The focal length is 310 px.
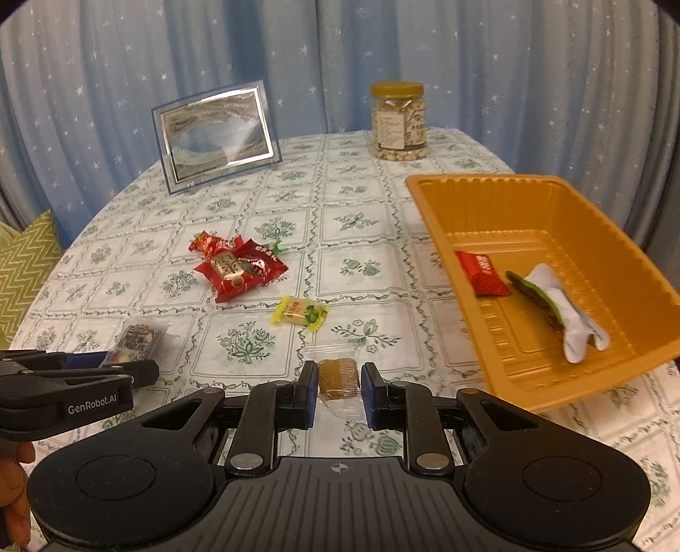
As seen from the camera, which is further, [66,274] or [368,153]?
[368,153]

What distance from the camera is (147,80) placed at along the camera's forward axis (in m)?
0.588

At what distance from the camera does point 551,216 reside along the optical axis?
1.047 feet

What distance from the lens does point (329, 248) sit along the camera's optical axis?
0.345 metres

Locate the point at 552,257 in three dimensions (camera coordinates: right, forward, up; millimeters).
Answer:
(241, 299, 41)

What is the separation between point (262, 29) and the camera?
0.522 meters

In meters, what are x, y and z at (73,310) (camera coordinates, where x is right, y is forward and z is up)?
(-0.351, 0.311, -0.021)

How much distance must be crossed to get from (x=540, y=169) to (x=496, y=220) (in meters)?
0.649

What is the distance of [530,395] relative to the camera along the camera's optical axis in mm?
132

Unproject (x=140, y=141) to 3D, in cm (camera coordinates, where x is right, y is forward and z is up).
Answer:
(-57.5, 71.4, 44.4)

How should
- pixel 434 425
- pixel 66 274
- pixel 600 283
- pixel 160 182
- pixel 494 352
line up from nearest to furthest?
pixel 434 425, pixel 494 352, pixel 600 283, pixel 66 274, pixel 160 182

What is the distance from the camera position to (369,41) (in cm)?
60.4

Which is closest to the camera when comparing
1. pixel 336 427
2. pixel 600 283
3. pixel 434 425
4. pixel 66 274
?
pixel 434 425

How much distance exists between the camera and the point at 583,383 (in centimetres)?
12.9

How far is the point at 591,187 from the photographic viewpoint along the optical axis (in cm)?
85.0

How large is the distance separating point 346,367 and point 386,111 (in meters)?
0.479

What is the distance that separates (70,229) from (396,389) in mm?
1347

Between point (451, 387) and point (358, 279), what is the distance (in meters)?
0.138

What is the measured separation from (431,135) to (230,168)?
0.432 m

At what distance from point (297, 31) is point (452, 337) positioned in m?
0.712

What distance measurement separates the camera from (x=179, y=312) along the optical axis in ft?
0.961

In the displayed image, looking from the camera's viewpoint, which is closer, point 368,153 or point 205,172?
point 205,172

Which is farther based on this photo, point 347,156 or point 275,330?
point 347,156
